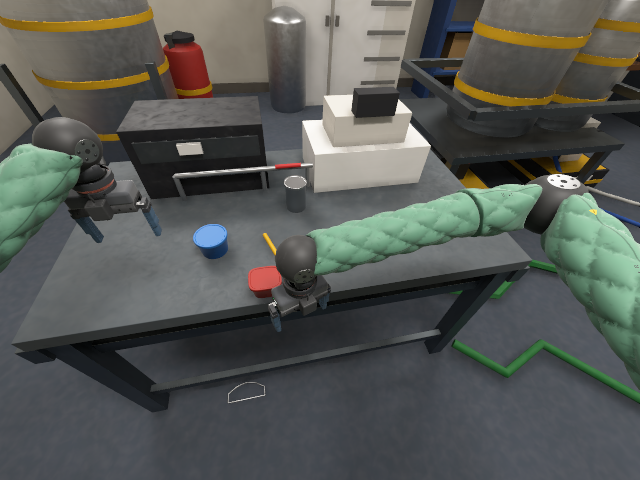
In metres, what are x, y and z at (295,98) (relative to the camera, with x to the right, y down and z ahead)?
(-0.314, -1.814, 3.575)

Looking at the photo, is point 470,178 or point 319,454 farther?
point 470,178

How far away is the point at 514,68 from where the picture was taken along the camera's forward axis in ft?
6.337

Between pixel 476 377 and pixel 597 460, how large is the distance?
1.816 ft

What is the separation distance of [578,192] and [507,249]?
22.20 inches

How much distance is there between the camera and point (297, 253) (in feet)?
1.541

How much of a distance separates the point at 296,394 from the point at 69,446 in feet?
3.350

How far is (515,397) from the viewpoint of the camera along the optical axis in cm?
144.7

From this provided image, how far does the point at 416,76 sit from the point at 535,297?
1908 mm

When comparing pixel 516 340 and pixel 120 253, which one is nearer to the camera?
pixel 120 253

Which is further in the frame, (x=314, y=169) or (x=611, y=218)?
(x=314, y=169)

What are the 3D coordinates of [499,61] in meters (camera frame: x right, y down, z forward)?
(1.260, -1.253, 1.957)

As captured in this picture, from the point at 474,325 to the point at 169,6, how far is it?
180.53 inches

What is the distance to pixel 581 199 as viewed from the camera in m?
0.468

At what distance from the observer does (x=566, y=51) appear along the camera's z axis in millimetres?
1838

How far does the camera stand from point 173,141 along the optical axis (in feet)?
3.150

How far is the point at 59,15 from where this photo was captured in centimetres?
177.3

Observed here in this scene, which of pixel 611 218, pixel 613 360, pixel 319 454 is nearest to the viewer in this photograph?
pixel 611 218

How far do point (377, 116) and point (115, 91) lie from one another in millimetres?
2227

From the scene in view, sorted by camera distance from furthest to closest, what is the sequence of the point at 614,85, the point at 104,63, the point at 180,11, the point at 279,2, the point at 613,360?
the point at 180,11
the point at 279,2
the point at 614,85
the point at 104,63
the point at 613,360

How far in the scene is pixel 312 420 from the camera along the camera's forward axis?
1344 mm

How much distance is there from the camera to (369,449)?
1275mm

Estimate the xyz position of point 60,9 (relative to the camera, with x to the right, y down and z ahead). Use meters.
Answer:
(-1.636, -1.453, 1.757)
